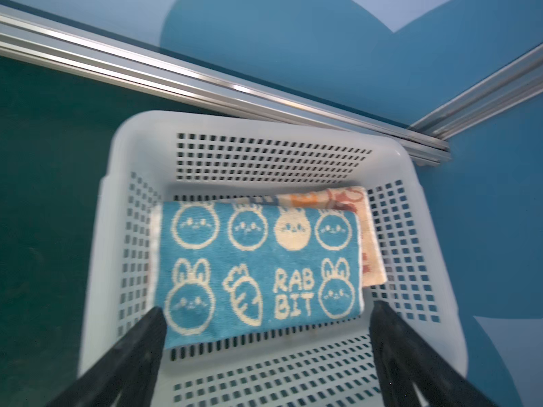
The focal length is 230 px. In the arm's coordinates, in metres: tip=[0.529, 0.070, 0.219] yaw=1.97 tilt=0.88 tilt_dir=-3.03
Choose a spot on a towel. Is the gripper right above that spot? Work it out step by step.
Towel: pixel (254, 267)
Going straight down, the gripper lands at: (206, 296)
Offset right in the image ≈ 0.051 m
Offset up in the image ≈ 0.026 m
Image right, in the arm's axes = (cos(yaw), sin(yaw)) = (cos(1.97), sin(1.97)) = (-0.389, 0.921)
Image up, in the arm's axes = (-sin(yaw), cos(yaw)) = (-0.921, -0.389)
Move = offset right * image right + offset up * image up = 0.051 * (-0.389, 0.921) + 0.026 * (-0.921, -0.389) = (-0.044, 0.037) m
Goal = tip + move = (0.529, 0.070) + (-0.044, 0.037) = (0.485, 0.107) m
Length of the move = sqrt((-0.044)^2 + 0.037^2) = 0.057 m
Lined up (within 0.02 m)? 0.057 >= 0.02, so no
